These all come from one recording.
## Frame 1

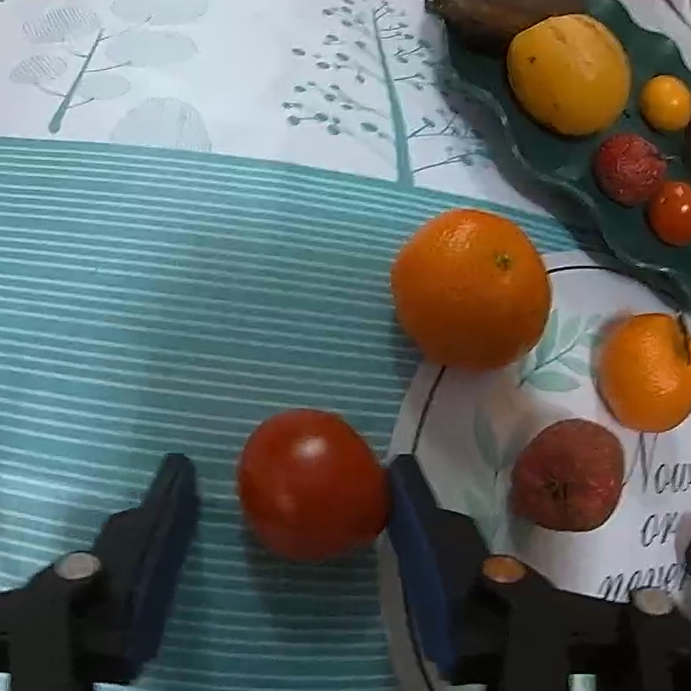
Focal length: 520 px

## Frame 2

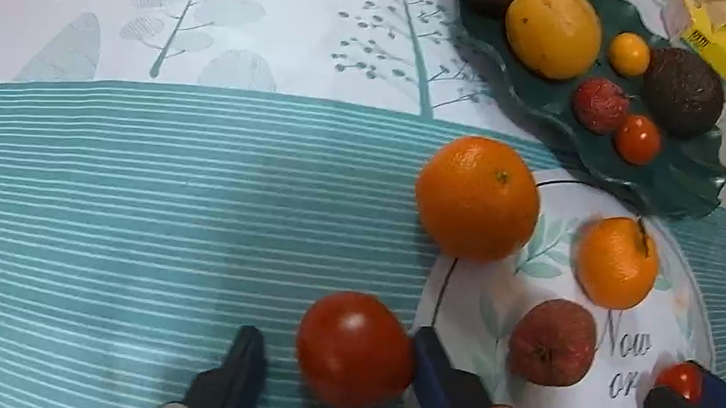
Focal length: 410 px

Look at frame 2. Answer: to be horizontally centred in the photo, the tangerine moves left.
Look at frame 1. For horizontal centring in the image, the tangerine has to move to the left.
